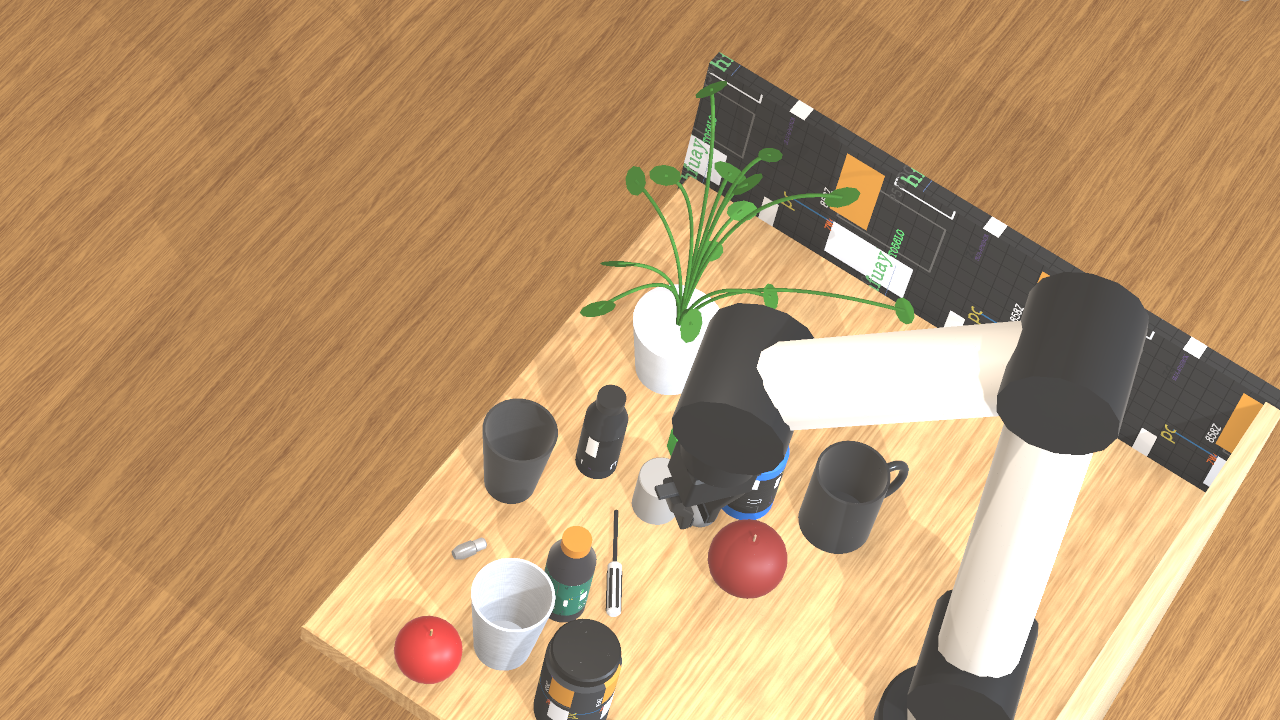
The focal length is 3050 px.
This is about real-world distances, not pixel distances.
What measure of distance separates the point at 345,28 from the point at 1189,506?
153.5cm

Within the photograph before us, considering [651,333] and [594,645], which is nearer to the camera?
[594,645]

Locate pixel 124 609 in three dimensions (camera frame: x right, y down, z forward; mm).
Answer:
(-629, 305, 3725)

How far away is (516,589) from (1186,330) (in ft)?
4.78

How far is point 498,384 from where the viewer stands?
3.98 metres

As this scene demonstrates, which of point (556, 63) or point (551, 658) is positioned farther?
point (556, 63)

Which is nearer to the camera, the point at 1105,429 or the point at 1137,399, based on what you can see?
the point at 1105,429

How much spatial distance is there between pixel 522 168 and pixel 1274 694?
4.017ft

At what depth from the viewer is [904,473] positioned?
318.5 cm

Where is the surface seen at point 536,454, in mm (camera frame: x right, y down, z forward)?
(-108, 98, 3170)

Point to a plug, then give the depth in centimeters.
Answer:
(468, 548), 312.0 centimeters

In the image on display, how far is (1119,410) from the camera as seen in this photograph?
2.49 m

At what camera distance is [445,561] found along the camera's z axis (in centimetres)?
312.5

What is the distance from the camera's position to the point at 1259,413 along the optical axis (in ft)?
10.29

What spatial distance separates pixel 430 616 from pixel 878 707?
460 mm

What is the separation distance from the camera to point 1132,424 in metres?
3.29

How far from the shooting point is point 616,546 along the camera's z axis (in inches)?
124.09

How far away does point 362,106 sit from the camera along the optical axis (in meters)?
4.20
